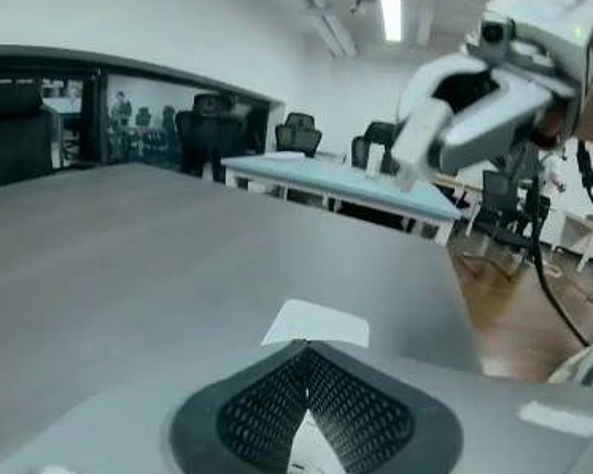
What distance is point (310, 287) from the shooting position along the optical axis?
319 millimetres

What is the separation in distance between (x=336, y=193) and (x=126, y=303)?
0.92 metres

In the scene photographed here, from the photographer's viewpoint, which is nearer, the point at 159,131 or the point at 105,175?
the point at 105,175

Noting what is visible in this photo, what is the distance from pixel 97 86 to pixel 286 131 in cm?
173.8

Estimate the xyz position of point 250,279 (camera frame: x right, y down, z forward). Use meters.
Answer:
(-0.061, 0.056, 0.313)

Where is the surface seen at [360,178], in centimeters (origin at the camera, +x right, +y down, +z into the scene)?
(33.5, -30.6, 121.5)

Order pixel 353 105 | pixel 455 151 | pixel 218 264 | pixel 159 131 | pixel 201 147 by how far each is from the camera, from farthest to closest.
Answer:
pixel 353 105 > pixel 159 131 > pixel 201 147 > pixel 218 264 > pixel 455 151

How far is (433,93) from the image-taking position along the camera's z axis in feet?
0.47

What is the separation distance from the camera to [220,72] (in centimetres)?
194.5

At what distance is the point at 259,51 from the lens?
232.8 centimetres

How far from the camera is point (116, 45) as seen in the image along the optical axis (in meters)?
1.05

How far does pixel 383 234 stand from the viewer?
53.3 cm

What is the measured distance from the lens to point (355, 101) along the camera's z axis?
3.38 metres

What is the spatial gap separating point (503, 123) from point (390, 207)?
0.89 metres

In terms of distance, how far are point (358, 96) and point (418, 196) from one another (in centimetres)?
308.4

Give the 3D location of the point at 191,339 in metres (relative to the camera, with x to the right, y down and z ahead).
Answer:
(-0.099, 0.097, 0.208)

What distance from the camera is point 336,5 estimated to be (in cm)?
237.8

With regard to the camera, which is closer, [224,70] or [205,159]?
[205,159]

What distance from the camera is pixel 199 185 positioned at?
27.59 inches

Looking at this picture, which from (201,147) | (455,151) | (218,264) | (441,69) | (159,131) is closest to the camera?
(455,151)

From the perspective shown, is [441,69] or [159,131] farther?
[159,131]

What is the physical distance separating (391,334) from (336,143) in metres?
3.86

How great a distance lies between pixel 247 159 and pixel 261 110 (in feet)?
7.86
